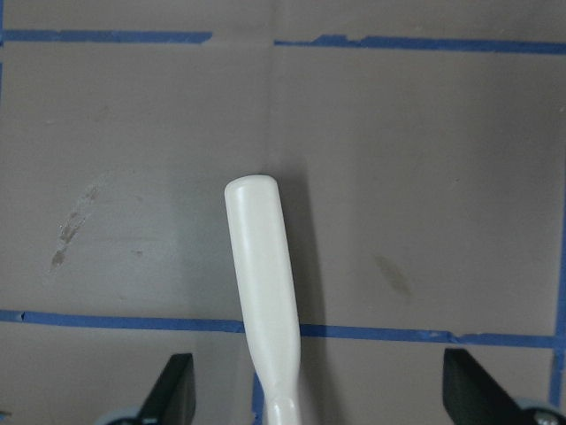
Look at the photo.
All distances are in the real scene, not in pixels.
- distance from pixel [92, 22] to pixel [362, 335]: 36.6 cm
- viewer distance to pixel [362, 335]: 36.1 cm
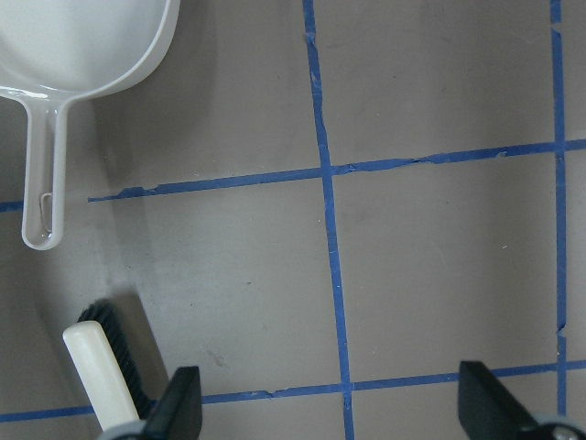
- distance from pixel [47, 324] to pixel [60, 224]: 15.8 cm
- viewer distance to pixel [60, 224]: 37.8 cm
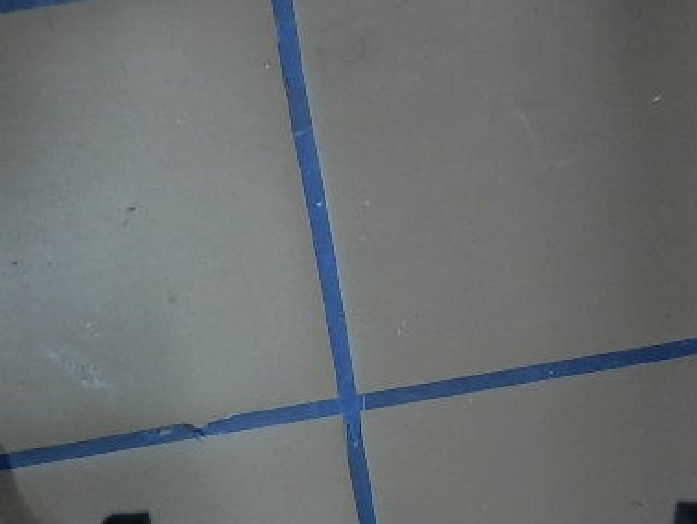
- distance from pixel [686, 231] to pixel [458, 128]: 13.6 cm
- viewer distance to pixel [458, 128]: 42.7 cm
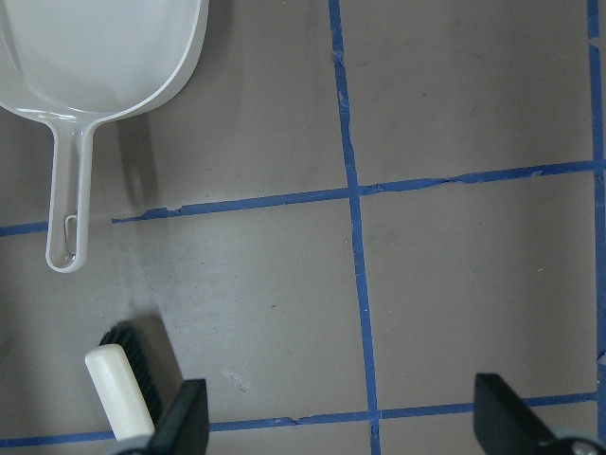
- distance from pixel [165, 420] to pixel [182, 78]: 35.9 cm
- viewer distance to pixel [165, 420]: 11.9 cm
